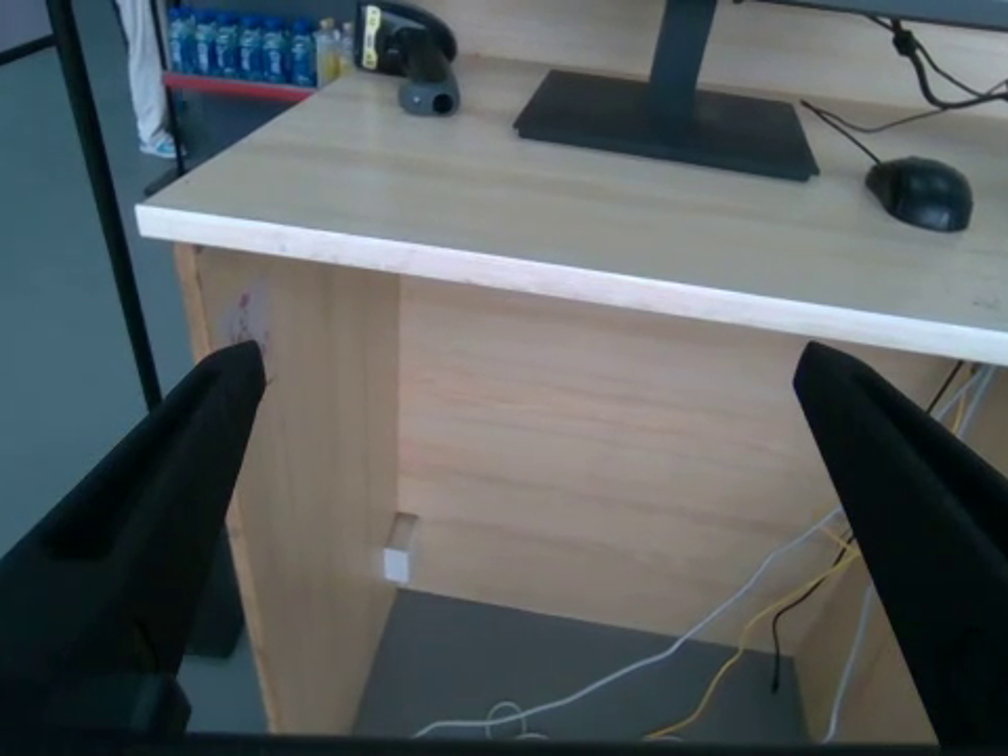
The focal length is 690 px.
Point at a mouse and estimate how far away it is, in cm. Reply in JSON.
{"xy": [920, 187], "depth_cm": 46.3}
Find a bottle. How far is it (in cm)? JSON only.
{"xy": [301, 45], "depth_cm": 167.5}
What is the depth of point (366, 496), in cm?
96.5
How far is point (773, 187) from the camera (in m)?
0.495
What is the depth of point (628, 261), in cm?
37.1
